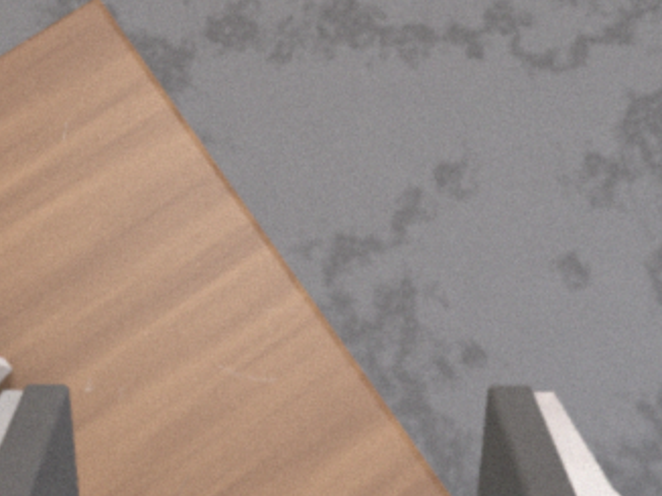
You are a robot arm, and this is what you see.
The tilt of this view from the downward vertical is 13°.
